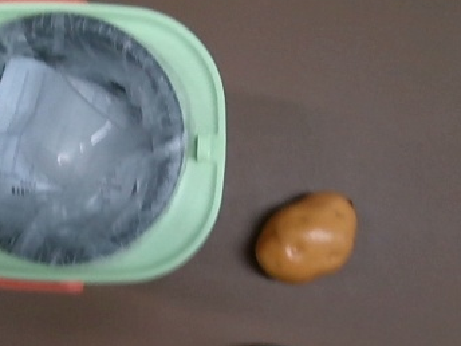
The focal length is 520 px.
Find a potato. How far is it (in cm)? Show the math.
Position in the image: (306, 242)
Opposite edges: (256, 256), (357, 220)
Span in pixels = √((357 − 256)² + (256 − 220)²) = 107 px
True span ≈ 9.0 cm
Depth = focal length × true span / span in pixels = 520 × 9.0 / 107 = 43.7 cm
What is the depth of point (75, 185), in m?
0.289
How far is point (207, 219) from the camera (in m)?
0.301
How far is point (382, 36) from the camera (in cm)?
47.0
